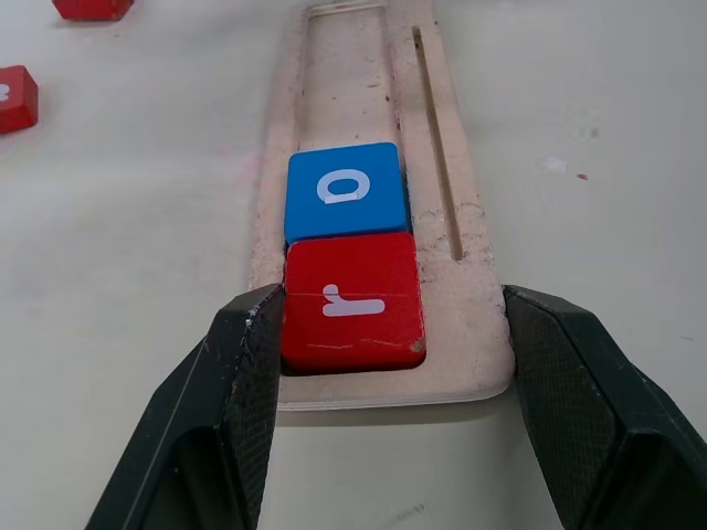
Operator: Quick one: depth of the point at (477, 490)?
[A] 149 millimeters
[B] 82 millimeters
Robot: [B]
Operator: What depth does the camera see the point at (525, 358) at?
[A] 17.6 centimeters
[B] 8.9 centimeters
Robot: [B]
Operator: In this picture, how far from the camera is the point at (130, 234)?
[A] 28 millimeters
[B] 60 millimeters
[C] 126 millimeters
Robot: [C]
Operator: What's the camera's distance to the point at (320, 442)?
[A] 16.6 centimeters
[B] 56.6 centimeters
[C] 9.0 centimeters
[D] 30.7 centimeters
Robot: [C]
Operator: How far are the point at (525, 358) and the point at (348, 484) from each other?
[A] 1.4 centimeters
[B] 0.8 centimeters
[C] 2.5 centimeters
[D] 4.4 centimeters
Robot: [D]
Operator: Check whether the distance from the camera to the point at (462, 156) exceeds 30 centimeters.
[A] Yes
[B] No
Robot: [B]
